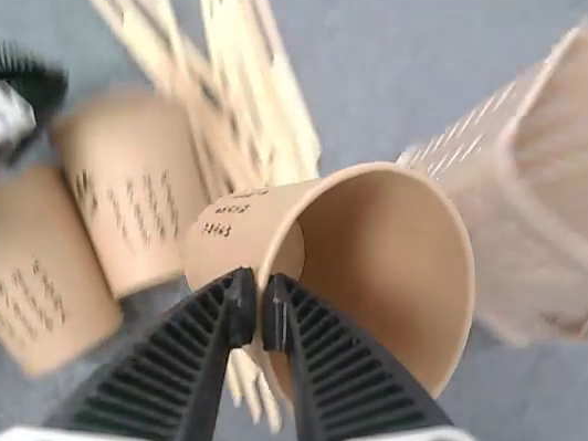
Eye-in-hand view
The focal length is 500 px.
The brown paper cup at <375, 260> — depth? No need to be exact. -> around 0.20 m
please estimate depth for the surface at <468, 135>
No need to be exact. -> around 0.23 m
How far away does the surface at <158, 248> sit from the point where this was shot? No need to be exact. -> around 0.24 m
Looking at this photo, what's the depth of the surface at <348, 287>? No need to be exact. -> around 0.21 m
Give the depth of the surface at <25, 358> relative to the camera. No need to be exact. -> around 0.24 m
Would you say the surface at <321, 429> sits under 0.2 m away from the camera? -> yes
